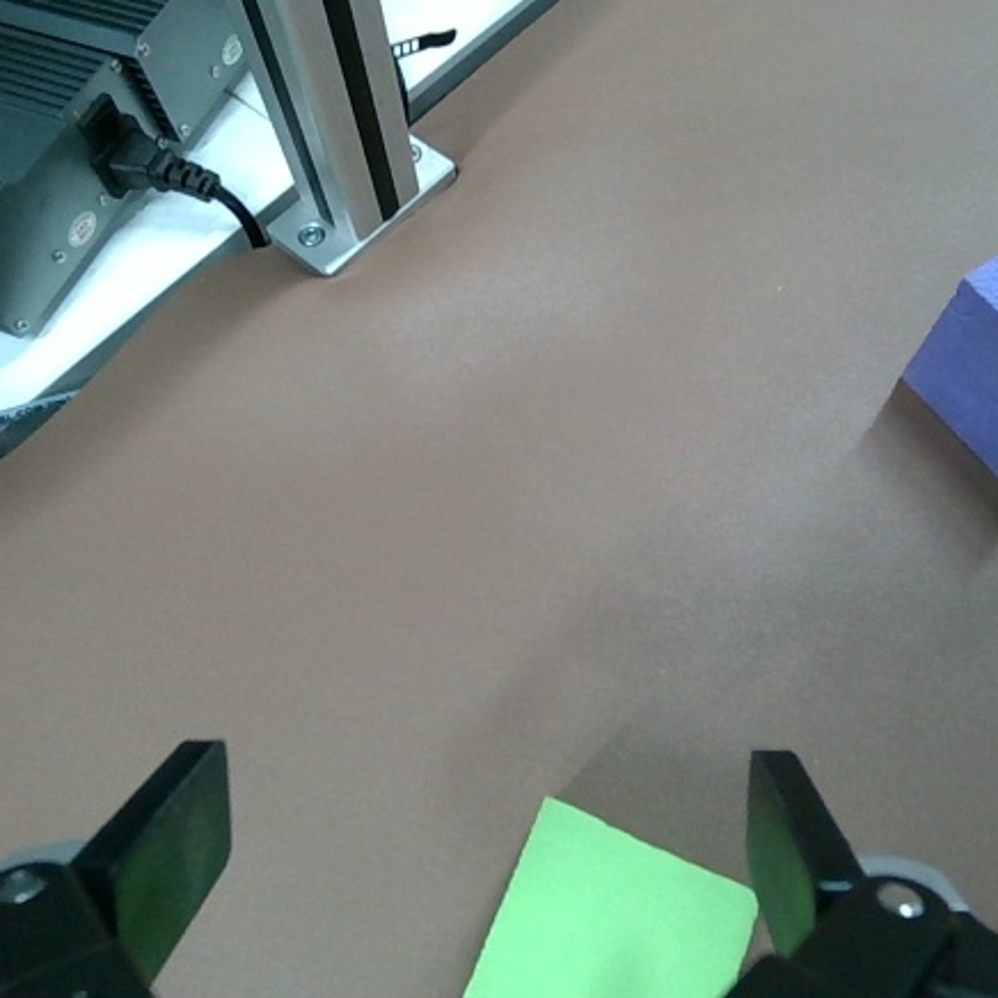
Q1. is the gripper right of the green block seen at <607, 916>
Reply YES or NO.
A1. NO.

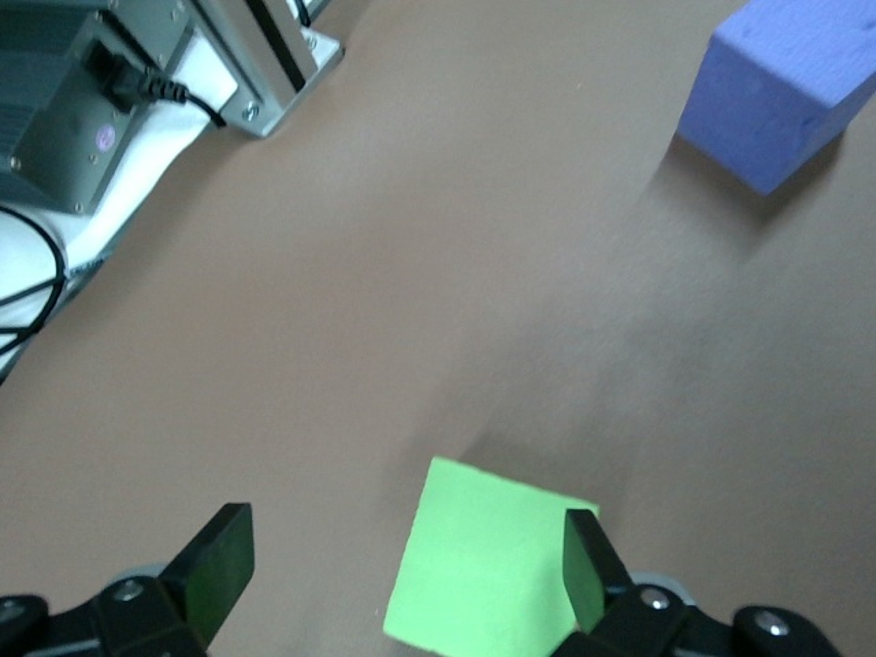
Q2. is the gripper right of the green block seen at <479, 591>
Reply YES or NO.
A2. NO.

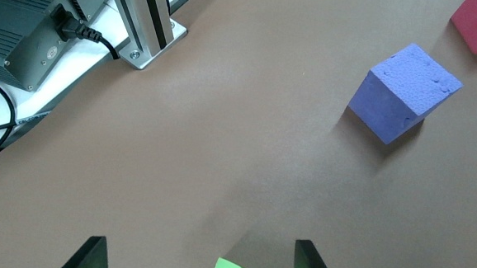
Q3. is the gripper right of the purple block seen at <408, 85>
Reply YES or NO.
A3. NO.

